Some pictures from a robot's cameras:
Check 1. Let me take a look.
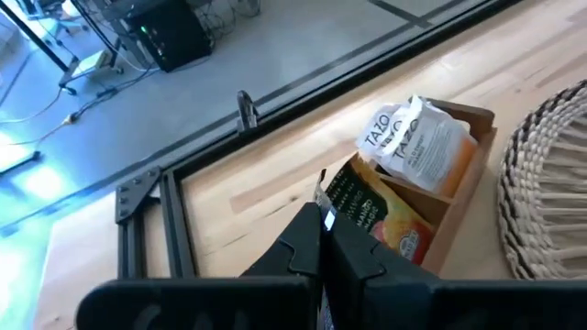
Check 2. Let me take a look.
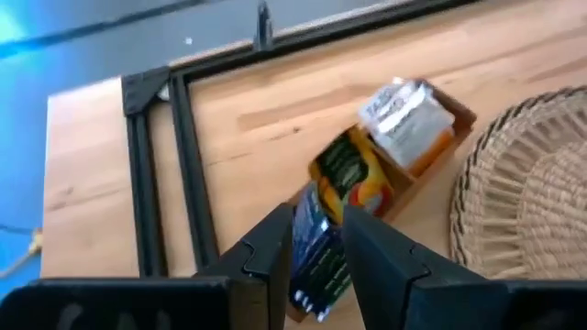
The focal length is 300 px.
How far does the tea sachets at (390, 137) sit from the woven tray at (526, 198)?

The actual distance between the woven tray at (526, 198) and the tea sachets at (390, 137) is close to 16.7 centimetres.

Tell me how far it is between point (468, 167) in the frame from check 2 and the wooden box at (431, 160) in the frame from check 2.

Point (468, 167) in the frame from check 2 and the wooden box at (431, 160) in the frame from check 2 sit about 5.9 centimetres from each other.

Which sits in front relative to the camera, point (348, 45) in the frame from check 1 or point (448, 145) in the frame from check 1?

From the camera's viewpoint, the closer of point (348, 45) in the frame from check 1 and point (448, 145) in the frame from check 1 is point (448, 145) in the frame from check 1.

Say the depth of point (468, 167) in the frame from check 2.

From the lens, point (468, 167) in the frame from check 2 is about 31.3 centimetres away.

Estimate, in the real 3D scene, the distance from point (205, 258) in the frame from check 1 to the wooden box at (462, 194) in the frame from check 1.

The real-world distance between point (205, 258) in the frame from check 1 and the wooden box at (462, 194) in the frame from check 1 is approximately 23.8 centimetres.

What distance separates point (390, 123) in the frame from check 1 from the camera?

The depth of point (390, 123) in the frame from check 1 is 24.7 centimetres.

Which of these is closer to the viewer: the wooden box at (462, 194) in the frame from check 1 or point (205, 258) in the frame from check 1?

From the camera's viewpoint, the closer of the wooden box at (462, 194) in the frame from check 1 and point (205, 258) in the frame from check 1 is the wooden box at (462, 194) in the frame from check 1.

